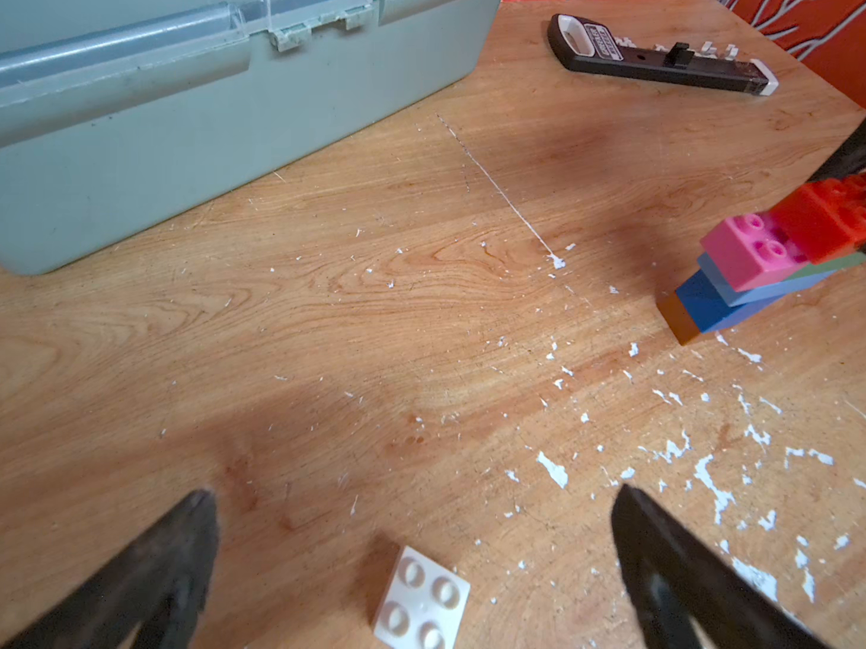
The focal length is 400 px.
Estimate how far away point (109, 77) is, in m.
0.177
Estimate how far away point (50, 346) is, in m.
0.219
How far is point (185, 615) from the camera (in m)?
0.084
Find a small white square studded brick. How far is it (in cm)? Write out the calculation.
Position in the image: (425, 598)
Edge pixels: (386, 592), (460, 619)
Size in pixels = sqrt((460 - 386)^2 + (619 - 592)^2) = 79 px
Actual size: about 3.3 cm
Distance = focal length * actual size / size in pixels = 400 * 3.3 / 79 = 16.7 cm
